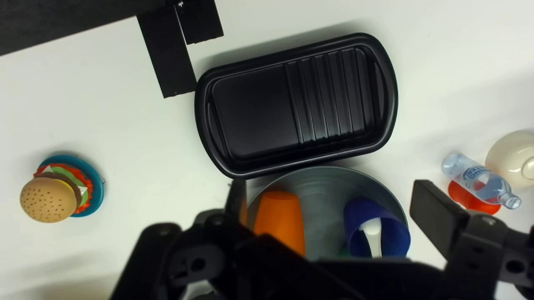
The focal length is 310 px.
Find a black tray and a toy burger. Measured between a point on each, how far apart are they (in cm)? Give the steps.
Black tray: at (295, 105), depth ≈ 40.9 cm
Toy burger: at (61, 195), depth ≈ 40.0 cm
Difference across the image ≈ 32.8 cm
Depth difference = 40.9 − 40.0 = 0.9 cm
Straight-line distance = √(difference across the image² + depth difference²) = √(32.8² + 0.9²) = 32.8 cm
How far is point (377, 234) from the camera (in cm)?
40.5
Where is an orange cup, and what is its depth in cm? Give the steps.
Location: (278, 216)
Edge pixels: (256, 214), (303, 226)
Apparent size = √((303 − 256)² + (226 − 214)²) = 49 px
Physical size ≈ 6.4 cm
Depth = focal length × physical size ÷ apparent size = 310 × 6.4 ÷ 49 = 40.5 cm
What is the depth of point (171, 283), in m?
0.093
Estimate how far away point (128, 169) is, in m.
0.447
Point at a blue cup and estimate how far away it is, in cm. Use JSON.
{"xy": [362, 209], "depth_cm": 40.2}
